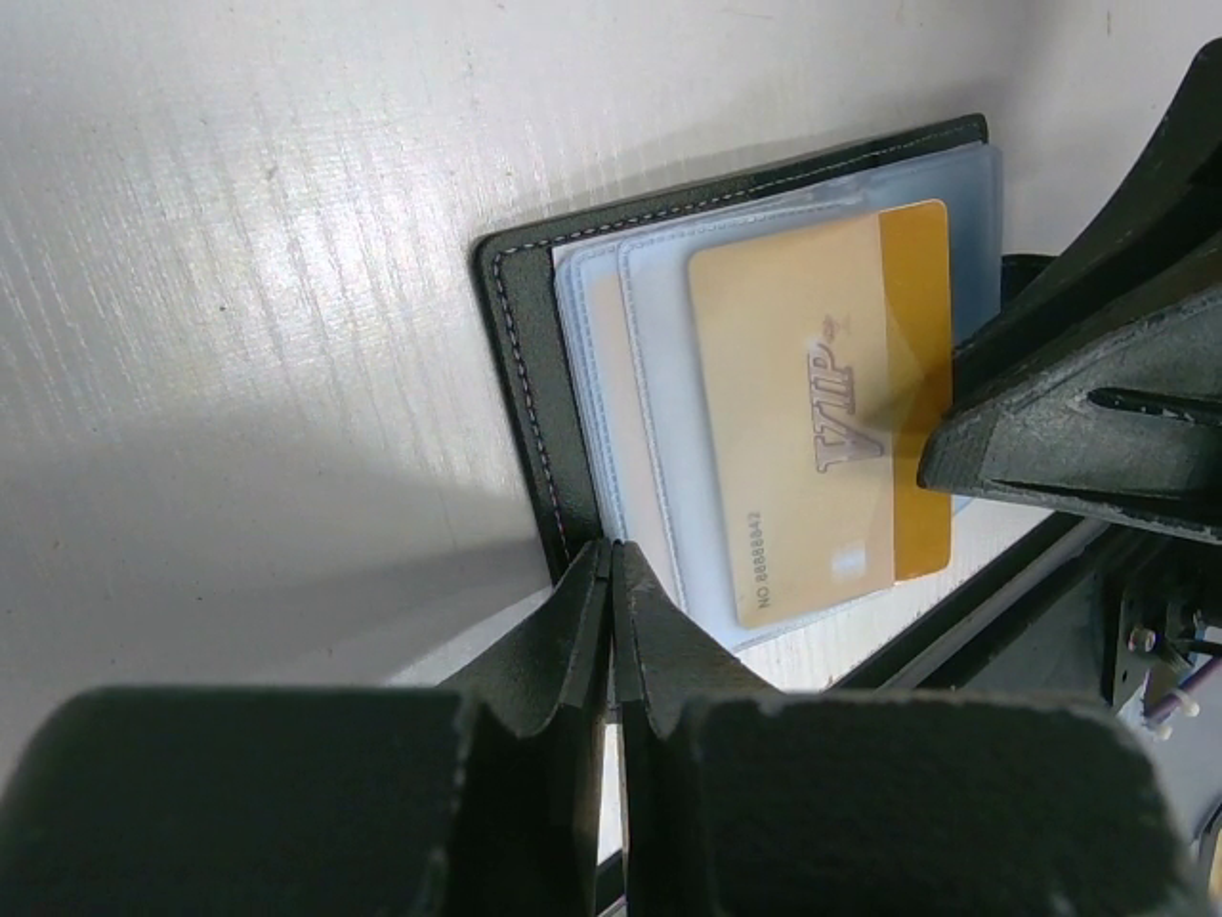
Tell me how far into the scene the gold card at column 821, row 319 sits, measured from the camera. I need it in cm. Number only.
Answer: 14.9
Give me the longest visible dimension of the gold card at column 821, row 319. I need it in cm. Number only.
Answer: 8.2
